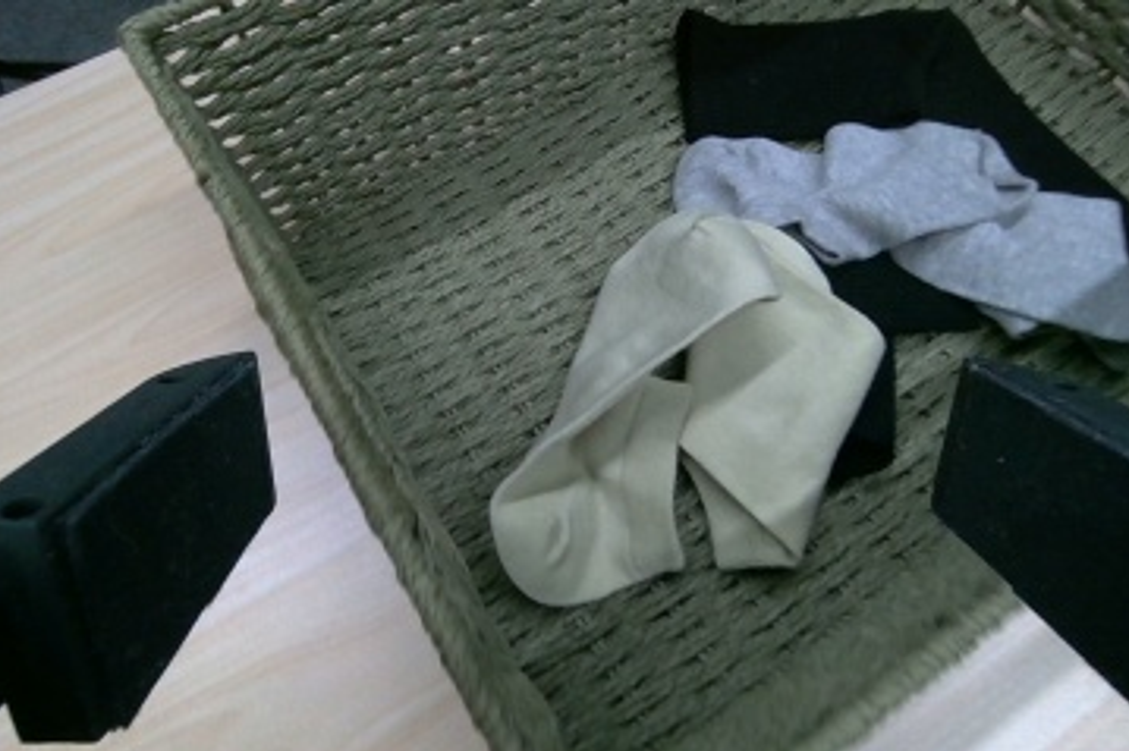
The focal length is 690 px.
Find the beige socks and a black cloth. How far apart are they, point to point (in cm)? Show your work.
Beige socks: at (709, 410), depth: about 24.5 cm
Black cloth: at (834, 73), depth: about 32.5 cm
Offset in the image plane: about 17.6 cm
Depth offset = 32.5 - 24.5 = 8.0 cm
Straight-line distance = sqrt(offset in the image plane^2 + depth offset^2) = sqrt(17.6^2 + 8.0^2) = 19.3 cm
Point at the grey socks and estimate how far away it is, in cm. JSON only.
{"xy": [929, 215], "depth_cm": 26.5}
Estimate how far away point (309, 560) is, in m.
0.26
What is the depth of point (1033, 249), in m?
0.26
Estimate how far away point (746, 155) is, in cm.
29.5
